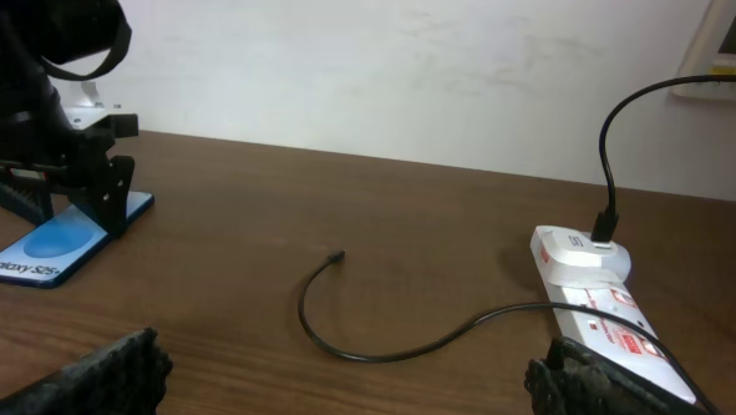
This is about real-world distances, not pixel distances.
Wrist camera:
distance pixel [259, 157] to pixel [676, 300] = 523mm
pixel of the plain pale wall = [395, 57]
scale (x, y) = Scale not visible
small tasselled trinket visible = NO
